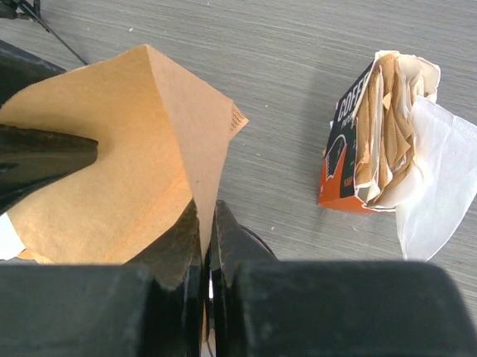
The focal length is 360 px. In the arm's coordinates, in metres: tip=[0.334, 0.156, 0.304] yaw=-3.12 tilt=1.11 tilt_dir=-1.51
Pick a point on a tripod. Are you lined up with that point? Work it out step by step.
Tripod: at (11, 2)
Where the gripper would land if it went straight down: (233, 234)
Gap right in the picture: about -0.272 m
Gap up in the picture: about 0.286 m
Picture right, in the arm's axes = (cos(yaw), sin(yaw)) = (cos(-3.12), sin(-3.12)) = (-1.000, -0.022)
Picture up, in the arm's axes = (-sin(yaw), cos(yaw)) = (0.022, -1.000)
Move = gap right * picture right + gap up * picture up = -0.272 * (-1.000, -0.022) + 0.286 * (0.022, -1.000) = (0.278, -0.280) m
Target = tip + move = (0.334, 0.156) + (0.278, -0.280) = (0.612, -0.124) m
Distance to move = sqrt(0.278^2 + (-0.280)^2) = 0.395 m
Lined up (within 0.02 m)? 0.395 >= 0.02, so no
